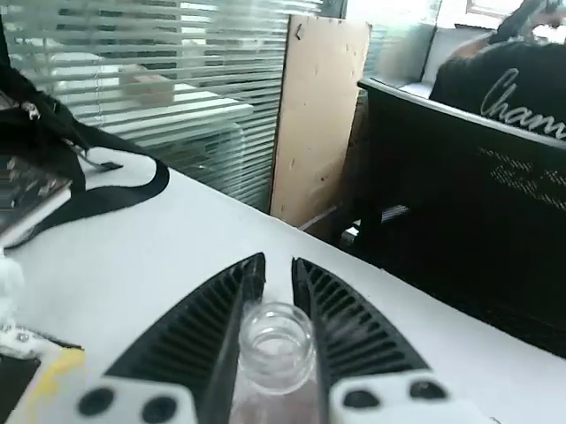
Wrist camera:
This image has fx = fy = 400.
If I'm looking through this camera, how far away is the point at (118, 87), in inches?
34.1

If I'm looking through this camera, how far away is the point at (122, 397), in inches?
2.9

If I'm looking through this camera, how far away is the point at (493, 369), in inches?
16.6

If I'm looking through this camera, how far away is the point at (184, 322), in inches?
3.8

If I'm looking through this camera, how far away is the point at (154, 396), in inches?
3.0

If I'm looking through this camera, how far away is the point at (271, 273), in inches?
18.9

